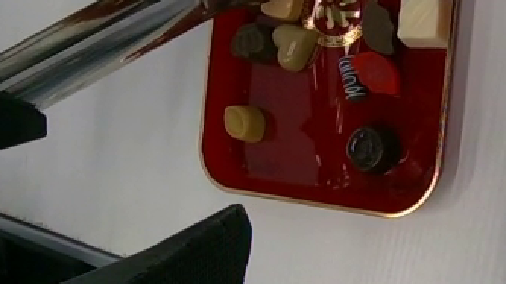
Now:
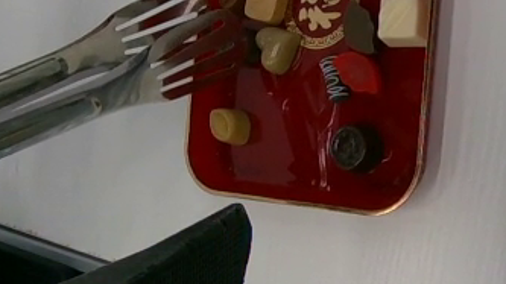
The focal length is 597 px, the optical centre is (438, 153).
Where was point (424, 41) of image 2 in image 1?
[445, 43]
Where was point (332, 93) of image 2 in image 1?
[348, 93]
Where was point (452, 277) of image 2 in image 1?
[467, 280]
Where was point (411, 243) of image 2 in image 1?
[426, 246]
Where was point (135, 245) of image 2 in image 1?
[147, 240]
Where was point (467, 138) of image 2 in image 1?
[485, 142]
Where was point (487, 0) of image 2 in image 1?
out of view
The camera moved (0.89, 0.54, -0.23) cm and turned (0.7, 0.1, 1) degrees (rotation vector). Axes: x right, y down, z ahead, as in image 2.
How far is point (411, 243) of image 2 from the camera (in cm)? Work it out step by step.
Match in image 1: (426, 246)
Lens distortion: small
With the camera's turn undone = (426, 246) rotated by (-0.7, -0.1, -1) degrees = (427, 254)
Disparity in x = 427 − 411 = 16 px
Pixels from centre = 427 − 438 = -11 px
Depth = (focal length × move right − pixels from centre × move ahead) / disparity = (597 × 0.89 − (-11) × (-0.23)) / 16 = (531.33 − 2.53) / 16 = 528.8 / 16 = 33.0 cm
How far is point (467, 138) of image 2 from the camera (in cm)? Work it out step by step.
Match in image 1: (485, 142)
Lens distortion: small
With the camera's turn undone = (485, 142) rotated by (-0.7, -0.1, -1) degrees = (484, 148)
Disparity in x = 484 − 467 = 17 px
Pixels from centre = 484 − 438 = 46 px
Depth = (focal length × move right − pixels from centre × move ahead) / disparity = (597 × 0.89 − 46 × (-0.23)) / 17 = (531.33 − (-10.58)) / 17 = 541.91 / 17 = 31.9 cm
